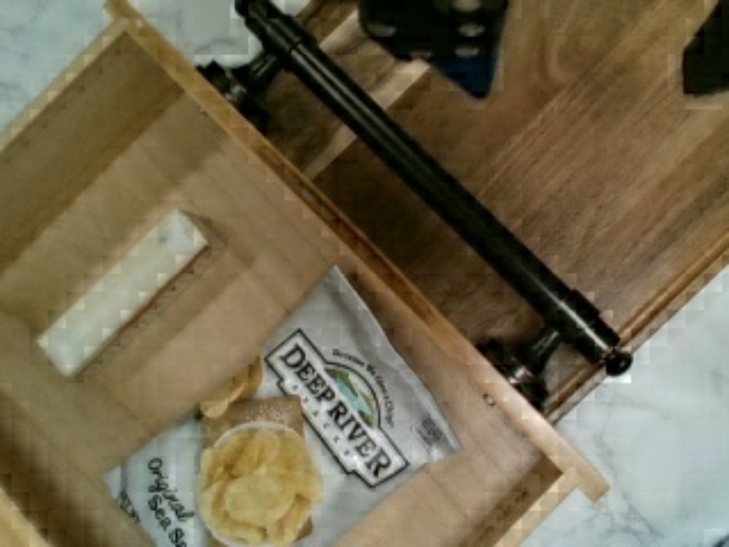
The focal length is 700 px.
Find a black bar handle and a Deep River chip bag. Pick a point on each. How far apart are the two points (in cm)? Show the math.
Black bar handle: pixel (436, 194), depth ≈ 38.3 cm
Deep River chip bag: pixel (299, 438), depth ≈ 39.6 cm
Offset in the image plane ≈ 15.6 cm
Depth offset = 39.6 - 38.3 = 1.3 cm
Distance = sqrt(offset in the image plane^2 + depth offset^2) = sqrt(15.6^2 + 1.3^2) = 15.7 cm
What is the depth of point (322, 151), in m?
0.462
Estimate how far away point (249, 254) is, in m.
0.446
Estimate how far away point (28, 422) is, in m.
0.442
